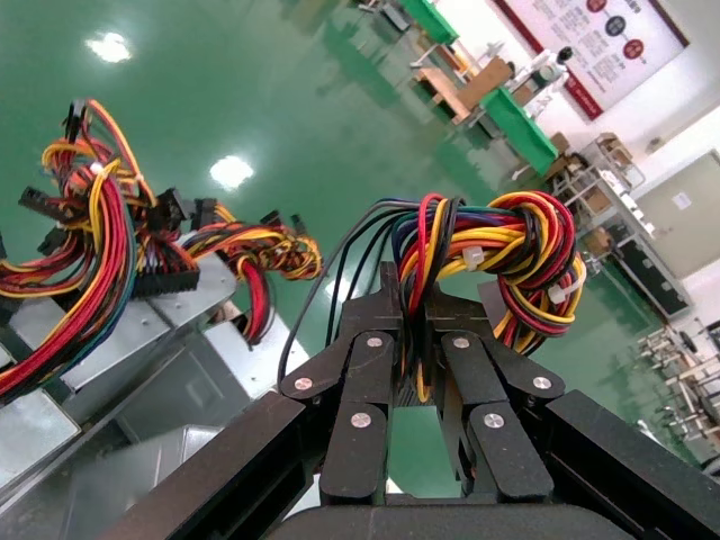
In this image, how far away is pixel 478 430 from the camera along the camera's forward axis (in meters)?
0.084

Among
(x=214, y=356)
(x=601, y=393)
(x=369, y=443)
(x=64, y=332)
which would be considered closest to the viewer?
(x=369, y=443)

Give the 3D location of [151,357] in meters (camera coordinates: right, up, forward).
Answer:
(-0.153, -0.064, 0.365)

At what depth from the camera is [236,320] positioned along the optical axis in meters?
0.394

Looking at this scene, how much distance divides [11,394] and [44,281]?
65 millimetres

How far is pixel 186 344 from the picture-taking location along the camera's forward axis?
384 millimetres

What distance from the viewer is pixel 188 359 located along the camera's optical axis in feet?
1.267

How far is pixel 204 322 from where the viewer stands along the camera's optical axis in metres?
0.400

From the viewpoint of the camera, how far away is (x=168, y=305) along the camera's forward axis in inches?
13.61

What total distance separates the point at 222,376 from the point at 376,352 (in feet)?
0.973

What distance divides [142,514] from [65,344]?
221 mm

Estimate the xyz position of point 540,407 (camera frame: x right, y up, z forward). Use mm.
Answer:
(36, -27, 95)

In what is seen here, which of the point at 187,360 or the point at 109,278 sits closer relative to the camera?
the point at 109,278

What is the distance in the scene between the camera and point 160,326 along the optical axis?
33.4 centimetres

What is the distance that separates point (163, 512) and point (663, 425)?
4711 mm

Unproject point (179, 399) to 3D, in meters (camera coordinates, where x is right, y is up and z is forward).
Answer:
(-0.147, -0.107, 0.405)

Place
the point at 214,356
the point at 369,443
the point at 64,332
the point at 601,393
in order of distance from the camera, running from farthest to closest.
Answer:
the point at 601,393 > the point at 214,356 > the point at 64,332 > the point at 369,443

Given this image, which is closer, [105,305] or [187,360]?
[105,305]

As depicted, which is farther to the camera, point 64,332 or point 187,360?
point 187,360

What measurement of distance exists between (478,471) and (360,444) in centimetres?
2.0

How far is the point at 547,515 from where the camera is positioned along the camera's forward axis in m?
0.063

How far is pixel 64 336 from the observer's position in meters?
0.256

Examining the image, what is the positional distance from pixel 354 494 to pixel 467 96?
4612 mm
